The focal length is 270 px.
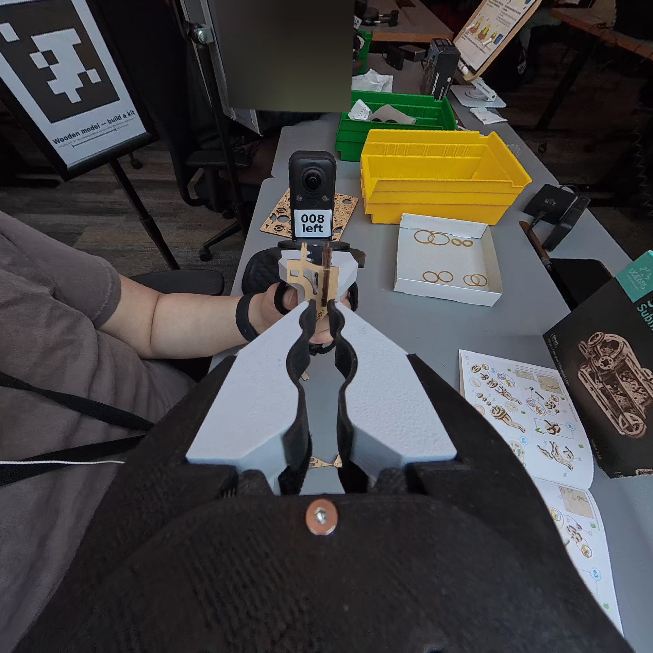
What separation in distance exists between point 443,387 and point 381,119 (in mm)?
821

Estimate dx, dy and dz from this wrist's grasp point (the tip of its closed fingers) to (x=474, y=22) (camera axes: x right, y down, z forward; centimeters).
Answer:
(52.4, -105.8, 81.2)

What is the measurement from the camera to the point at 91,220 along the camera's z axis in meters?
1.715

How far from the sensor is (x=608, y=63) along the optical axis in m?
1.648

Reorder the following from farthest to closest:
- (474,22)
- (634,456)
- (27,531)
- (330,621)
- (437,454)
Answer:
(474,22) → (634,456) → (27,531) → (437,454) → (330,621)

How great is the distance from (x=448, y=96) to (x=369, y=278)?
1.038 meters

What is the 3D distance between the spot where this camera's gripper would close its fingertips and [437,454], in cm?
10.2

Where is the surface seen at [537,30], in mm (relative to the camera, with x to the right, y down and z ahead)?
(2329, -3273, 3028)

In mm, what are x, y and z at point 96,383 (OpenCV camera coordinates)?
(-237, 58, 281)

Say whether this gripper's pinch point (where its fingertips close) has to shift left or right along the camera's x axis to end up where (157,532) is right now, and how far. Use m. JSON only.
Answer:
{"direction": "left", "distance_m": 0.028}

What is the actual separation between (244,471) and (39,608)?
0.998 ft

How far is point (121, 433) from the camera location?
0.299 meters

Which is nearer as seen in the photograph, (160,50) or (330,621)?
(330,621)

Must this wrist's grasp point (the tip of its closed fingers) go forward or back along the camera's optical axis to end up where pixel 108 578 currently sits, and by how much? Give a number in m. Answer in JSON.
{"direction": "back", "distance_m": 0.110}

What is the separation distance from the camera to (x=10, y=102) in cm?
48.4

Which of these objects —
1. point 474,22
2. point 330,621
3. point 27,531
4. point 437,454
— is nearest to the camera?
point 330,621

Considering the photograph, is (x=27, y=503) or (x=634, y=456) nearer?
(x=27, y=503)

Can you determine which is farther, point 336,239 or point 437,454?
point 336,239

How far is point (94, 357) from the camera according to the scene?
278 millimetres

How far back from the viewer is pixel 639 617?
0.848ft

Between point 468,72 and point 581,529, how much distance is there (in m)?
1.250

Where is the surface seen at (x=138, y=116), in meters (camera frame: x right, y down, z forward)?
(-0.444, -0.496, 0.648)

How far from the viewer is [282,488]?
302 millimetres

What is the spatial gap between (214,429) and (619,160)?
2.719 m

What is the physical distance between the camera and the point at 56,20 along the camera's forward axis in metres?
0.482

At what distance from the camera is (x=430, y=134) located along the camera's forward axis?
61.0cm

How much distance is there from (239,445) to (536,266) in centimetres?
63.4
